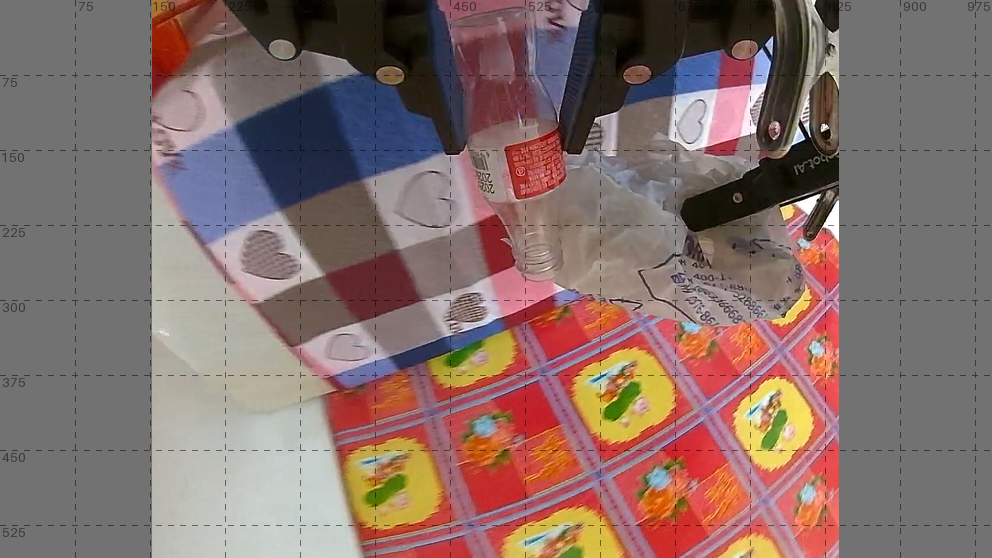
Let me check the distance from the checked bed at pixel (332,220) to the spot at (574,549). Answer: 39.7 cm.
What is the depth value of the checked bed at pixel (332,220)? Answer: 27.0 cm.
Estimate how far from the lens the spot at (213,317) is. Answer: 28.8 cm.
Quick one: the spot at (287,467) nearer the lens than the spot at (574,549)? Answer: No.
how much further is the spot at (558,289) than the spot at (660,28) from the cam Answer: 40.4 cm.
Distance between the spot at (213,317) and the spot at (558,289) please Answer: 40.4 cm.
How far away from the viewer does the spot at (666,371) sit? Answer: 41.4 cm.
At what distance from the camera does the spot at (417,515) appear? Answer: 34.5 cm.
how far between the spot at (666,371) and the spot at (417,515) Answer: 34.5 cm.
